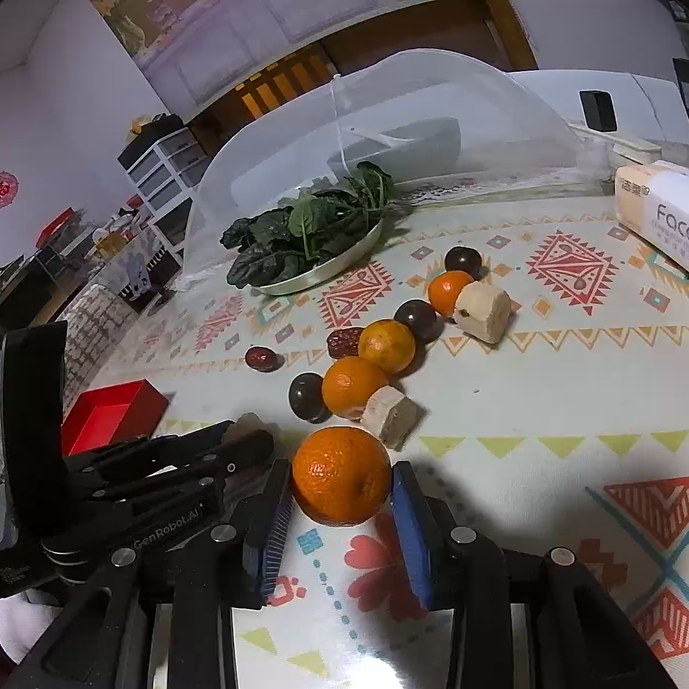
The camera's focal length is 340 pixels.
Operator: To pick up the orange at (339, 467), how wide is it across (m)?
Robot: 0.034m
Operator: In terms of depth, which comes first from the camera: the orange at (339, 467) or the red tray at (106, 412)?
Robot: the orange
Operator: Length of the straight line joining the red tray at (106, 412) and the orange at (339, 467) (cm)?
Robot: 41.9cm
